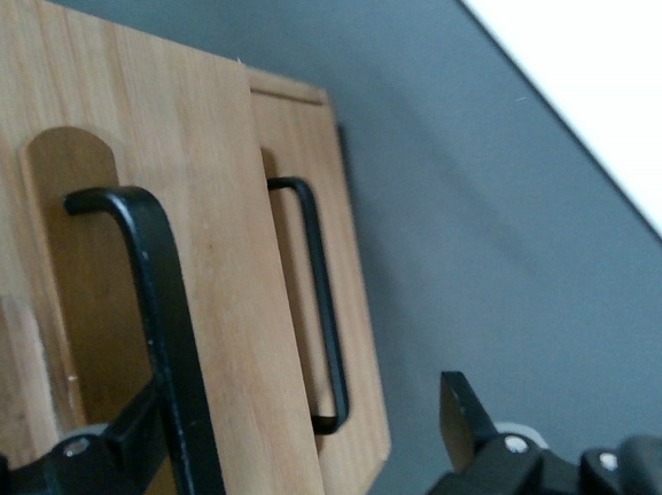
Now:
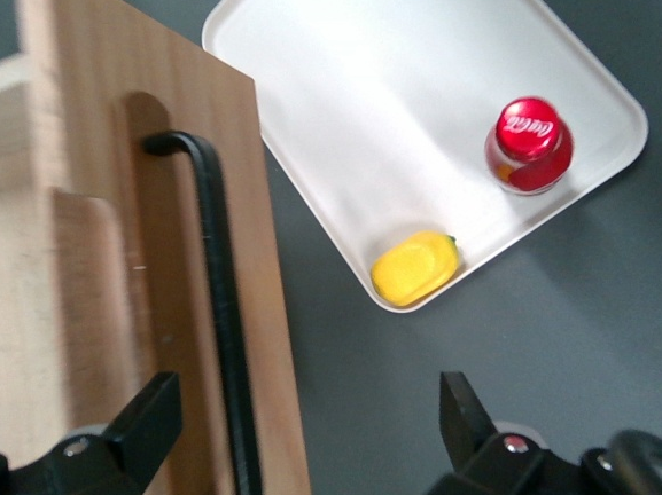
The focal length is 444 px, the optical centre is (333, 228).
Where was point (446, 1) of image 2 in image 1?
out of view
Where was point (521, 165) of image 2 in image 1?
out of view
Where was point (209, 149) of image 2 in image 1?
moved
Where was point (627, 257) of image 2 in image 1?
out of view
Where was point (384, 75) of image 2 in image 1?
out of view
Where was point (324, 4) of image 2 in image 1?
out of view
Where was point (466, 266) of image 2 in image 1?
out of view
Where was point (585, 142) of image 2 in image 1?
out of view
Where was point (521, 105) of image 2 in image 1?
out of view
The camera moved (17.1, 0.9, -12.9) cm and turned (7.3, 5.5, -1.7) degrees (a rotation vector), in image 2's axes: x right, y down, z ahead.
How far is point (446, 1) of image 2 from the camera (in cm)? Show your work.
In image 1: out of view, so can't triangulate
Estimated depth ≈ 40.6 cm
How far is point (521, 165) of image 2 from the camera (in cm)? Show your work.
In image 1: out of view, so can't triangulate
Estimated depth ≈ 31.1 cm
